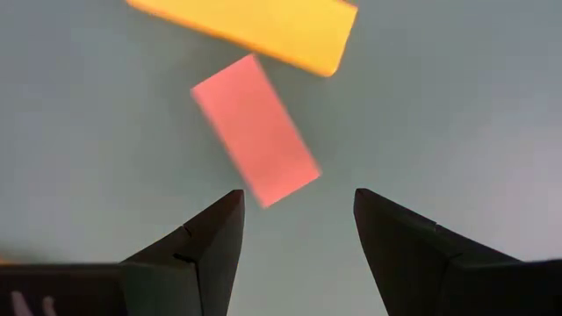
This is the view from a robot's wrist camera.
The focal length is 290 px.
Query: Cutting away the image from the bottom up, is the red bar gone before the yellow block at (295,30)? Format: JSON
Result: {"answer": "yes"}
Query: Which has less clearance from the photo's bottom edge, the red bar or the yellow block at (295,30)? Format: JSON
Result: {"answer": "the red bar"}
